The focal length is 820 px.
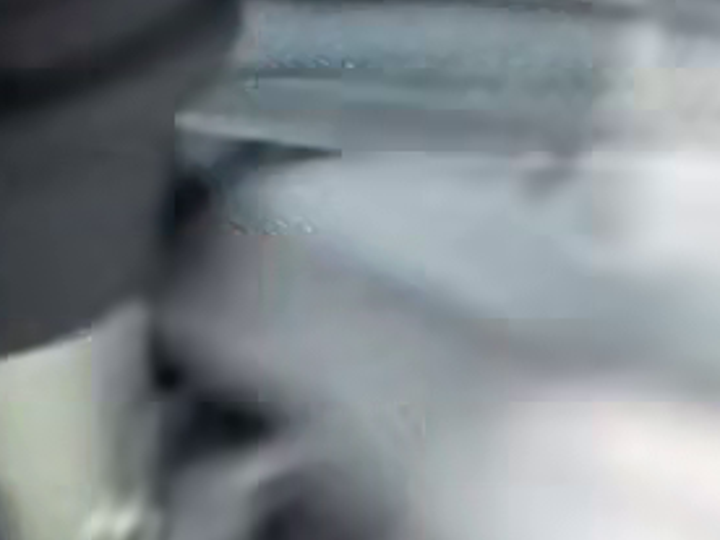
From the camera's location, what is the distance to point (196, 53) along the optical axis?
2.18 inches

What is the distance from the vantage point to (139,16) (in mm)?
50

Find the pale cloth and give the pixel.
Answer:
(637,272)

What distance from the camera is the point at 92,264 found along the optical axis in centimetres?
5.9

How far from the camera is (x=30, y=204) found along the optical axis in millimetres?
53

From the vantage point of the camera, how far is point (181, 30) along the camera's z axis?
0.175ft
